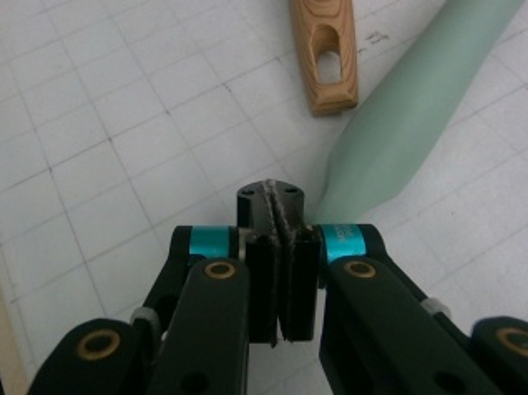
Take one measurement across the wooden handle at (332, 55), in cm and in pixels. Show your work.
Real size ≈ 1.8 cm
Edges: (299, 57), (354, 54)
Size in pixels = √((354 − 299)² + (57 − 54)²) = 55 px
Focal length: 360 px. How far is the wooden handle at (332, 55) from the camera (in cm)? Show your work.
Distance from the camera = focal length × real size / size in pixels = 360 × 1.8 / 55 = 11.8 cm
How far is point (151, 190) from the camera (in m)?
0.12
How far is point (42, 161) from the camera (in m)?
0.13
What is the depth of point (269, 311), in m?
0.08
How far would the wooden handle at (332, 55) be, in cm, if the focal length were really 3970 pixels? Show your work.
Distance from the camera = focal length × real size / size in pixels = 3970 × 1.8 / 55 = 129.9 cm
